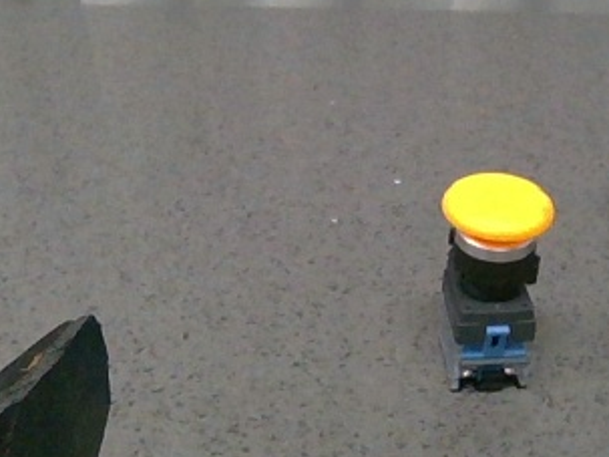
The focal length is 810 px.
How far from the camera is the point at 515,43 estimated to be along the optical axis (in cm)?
61.1

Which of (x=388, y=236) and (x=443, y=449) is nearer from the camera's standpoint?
(x=443, y=449)

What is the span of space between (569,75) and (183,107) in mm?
270

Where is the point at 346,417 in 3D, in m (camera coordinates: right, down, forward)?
(0.015, 0.067, 0.292)

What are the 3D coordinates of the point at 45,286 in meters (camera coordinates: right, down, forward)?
(-0.113, 0.025, 0.361)

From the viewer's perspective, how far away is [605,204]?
40.8 cm

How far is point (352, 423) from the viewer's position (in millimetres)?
290

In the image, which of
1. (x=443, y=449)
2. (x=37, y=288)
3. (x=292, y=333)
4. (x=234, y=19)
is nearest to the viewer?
(x=443, y=449)

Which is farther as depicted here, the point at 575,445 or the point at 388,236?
the point at 388,236

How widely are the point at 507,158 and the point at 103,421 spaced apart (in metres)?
0.382

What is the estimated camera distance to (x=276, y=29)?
2.111 feet

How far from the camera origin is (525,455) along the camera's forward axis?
27.6 centimetres

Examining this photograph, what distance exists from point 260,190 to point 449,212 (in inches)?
6.77

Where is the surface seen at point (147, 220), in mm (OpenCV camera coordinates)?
(-77, -5, 403)

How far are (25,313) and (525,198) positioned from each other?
0.690ft

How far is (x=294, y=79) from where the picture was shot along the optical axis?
0.551 metres

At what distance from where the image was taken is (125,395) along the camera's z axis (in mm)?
305

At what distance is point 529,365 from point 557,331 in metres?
0.025

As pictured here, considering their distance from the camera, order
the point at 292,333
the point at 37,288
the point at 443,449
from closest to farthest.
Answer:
1. the point at 443,449
2. the point at 292,333
3. the point at 37,288

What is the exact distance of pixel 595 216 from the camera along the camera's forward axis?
39.9 centimetres

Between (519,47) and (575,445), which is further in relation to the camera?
(519,47)

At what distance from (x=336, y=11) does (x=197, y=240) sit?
13.99 inches

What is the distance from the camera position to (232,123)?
1.618ft
